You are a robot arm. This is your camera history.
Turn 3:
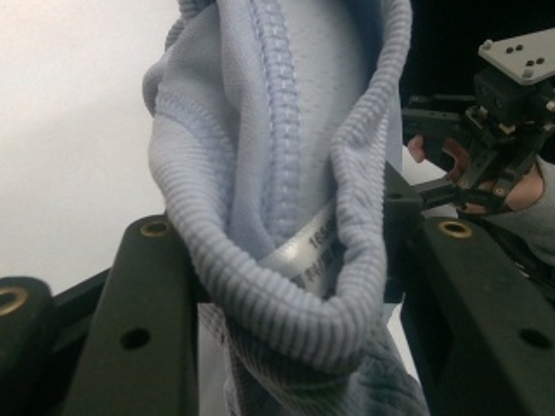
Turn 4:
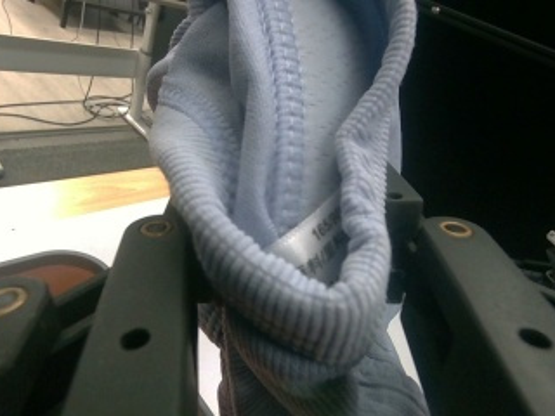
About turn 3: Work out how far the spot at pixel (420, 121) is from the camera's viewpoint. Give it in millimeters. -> 328 millimetres
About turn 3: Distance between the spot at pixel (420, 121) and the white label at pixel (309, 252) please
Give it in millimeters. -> 290 millimetres
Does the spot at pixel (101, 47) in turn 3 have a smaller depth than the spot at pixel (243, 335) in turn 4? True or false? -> False
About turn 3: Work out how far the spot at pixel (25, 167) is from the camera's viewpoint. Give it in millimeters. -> 234 millimetres
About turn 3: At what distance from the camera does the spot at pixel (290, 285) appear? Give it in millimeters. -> 67 millimetres
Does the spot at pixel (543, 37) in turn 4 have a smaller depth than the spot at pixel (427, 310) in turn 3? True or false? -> False
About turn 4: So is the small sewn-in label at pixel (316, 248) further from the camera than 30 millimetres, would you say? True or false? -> True
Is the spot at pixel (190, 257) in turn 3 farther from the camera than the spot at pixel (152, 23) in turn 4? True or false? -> False
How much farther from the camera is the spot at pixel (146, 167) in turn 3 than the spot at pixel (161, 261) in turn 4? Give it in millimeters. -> 208 millimetres
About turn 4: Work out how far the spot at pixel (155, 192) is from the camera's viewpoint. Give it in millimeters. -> 564 millimetres
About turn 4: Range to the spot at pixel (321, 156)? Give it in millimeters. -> 84 millimetres
